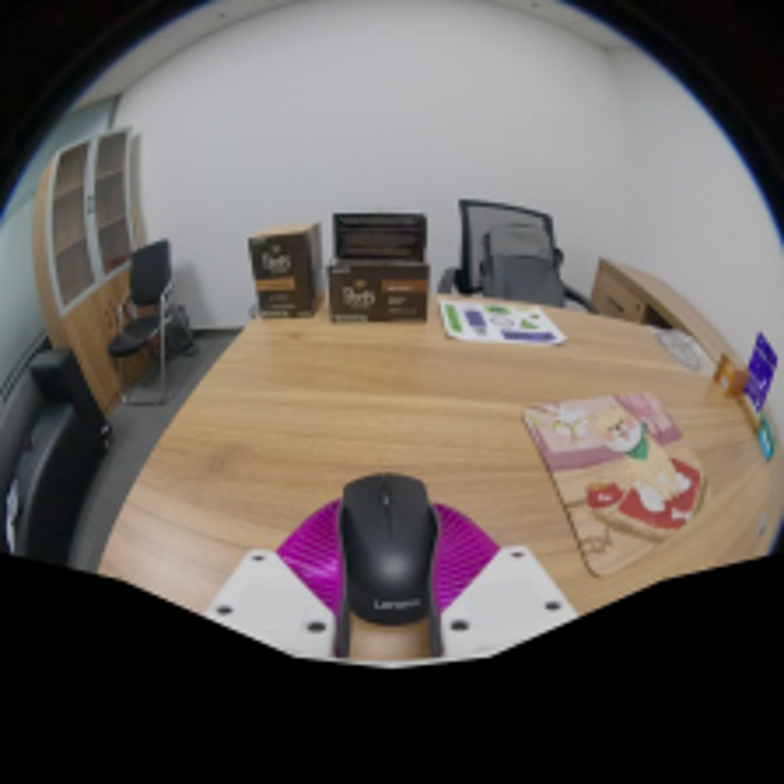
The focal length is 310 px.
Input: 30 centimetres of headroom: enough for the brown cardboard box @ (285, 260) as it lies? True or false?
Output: True.
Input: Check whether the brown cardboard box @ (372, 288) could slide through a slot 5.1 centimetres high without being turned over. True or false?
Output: False.
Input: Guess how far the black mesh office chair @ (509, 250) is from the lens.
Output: 100.1 centimetres.
